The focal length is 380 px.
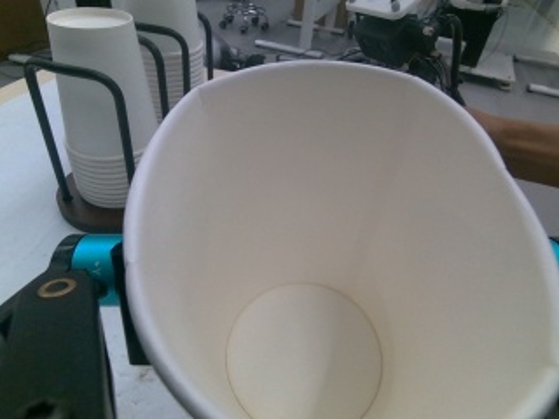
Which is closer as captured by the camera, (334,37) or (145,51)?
(145,51)

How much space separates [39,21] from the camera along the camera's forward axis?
2.210 meters

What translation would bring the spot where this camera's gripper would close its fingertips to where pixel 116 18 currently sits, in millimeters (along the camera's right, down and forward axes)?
(-120, -138, 142)

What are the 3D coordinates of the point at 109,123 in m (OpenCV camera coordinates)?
(-0.121, -0.061, 0.266)

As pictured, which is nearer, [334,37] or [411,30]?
[411,30]

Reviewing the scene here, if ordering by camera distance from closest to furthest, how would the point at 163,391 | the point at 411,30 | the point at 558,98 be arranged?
the point at 163,391
the point at 411,30
the point at 558,98

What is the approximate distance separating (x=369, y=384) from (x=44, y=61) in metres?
0.255

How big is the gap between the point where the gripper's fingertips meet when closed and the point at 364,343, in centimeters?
3.7

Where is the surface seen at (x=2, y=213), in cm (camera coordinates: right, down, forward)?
(-22.9, 0.4, 30.8)

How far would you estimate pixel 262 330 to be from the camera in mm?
122

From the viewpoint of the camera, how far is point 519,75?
286.8 centimetres

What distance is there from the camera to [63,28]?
23.3cm

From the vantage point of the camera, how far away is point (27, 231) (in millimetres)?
297

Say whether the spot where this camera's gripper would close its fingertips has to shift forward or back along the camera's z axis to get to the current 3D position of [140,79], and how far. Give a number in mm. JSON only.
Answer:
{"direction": "forward", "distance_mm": 157}

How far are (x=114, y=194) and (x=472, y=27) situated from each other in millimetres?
2882

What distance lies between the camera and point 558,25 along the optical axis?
3.330 m

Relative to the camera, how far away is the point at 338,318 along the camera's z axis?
0.123 meters

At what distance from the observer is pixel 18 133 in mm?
403

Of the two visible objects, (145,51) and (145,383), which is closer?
(145,383)

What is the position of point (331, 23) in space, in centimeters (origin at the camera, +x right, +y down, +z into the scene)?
(39.9, -144.8, 294.4)

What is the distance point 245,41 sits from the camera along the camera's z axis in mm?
2835

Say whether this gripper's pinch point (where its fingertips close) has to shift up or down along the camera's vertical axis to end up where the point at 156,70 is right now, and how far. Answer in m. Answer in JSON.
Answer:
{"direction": "up", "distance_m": 0.121}

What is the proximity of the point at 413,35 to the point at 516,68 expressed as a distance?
11.188ft

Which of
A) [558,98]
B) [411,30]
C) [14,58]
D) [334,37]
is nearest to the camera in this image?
[411,30]

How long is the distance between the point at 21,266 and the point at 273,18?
3.421m

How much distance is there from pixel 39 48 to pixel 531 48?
3.941 metres

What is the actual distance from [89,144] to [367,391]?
10.08 inches
